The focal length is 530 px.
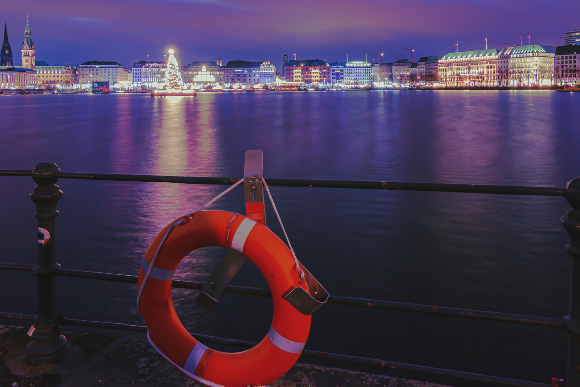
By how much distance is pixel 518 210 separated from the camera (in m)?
12.1

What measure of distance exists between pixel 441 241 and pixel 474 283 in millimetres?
2124

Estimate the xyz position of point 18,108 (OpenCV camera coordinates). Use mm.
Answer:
(-37951, -11945, 74816)

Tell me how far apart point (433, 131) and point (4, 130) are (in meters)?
30.4

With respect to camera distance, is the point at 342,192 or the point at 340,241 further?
the point at 342,192

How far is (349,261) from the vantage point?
9.04 metres

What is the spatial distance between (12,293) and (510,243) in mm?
8371

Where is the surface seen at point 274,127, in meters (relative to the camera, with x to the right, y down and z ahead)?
(-1.18, -4.97, 39.81)

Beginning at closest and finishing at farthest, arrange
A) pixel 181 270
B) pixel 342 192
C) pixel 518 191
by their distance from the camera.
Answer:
pixel 518 191, pixel 181 270, pixel 342 192

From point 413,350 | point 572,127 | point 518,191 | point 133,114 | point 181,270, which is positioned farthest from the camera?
point 133,114

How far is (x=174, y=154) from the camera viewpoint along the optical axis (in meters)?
25.4

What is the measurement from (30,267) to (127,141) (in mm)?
30550

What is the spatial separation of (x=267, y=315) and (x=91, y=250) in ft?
14.5

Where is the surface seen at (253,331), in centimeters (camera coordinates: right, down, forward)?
(-46, 174, 670)

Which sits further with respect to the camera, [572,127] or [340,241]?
[572,127]

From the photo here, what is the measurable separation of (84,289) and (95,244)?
2.42 m

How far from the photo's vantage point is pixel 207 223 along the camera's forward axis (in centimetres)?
208

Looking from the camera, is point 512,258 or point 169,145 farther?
point 169,145

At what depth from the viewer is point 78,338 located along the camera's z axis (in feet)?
10.1

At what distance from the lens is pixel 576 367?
2065 mm

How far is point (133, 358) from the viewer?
2.82 m

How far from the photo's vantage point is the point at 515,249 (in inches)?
368

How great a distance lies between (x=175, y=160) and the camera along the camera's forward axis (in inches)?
913
